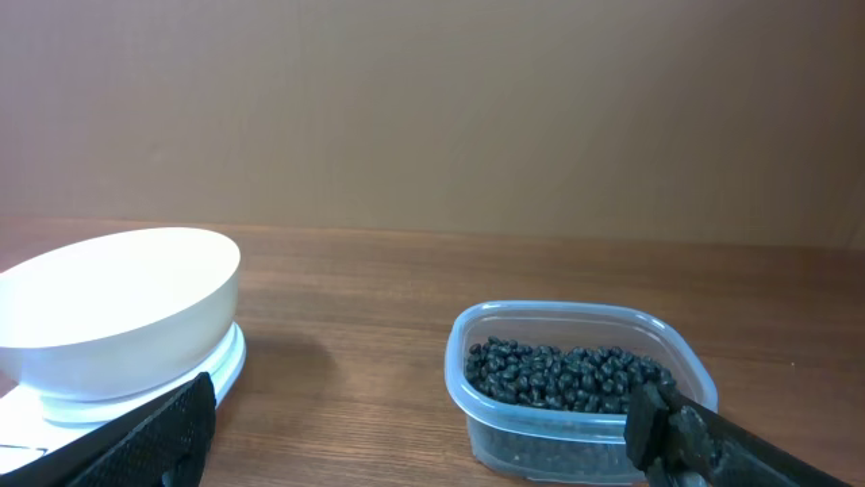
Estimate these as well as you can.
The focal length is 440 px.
### need to line the fingers up with the bowl seen at [118, 303], which way, left or right? Answer in JSON.
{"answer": "left"}

### What forward distance along the gripper's axis separates the fingertips from the white scale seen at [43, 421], in inches? Answer in JSON.
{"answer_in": 5.7}

### To center the white scale on the gripper's axis, what sideways and vertical motion is required, in inches? Answer in JSON. Use signs: + is right and up.
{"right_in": -10.3, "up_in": -6.4}

### gripper pushed 17 inches where it points... still short of the bowl seen at [118, 303]? Answer in JSON.
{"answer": false}

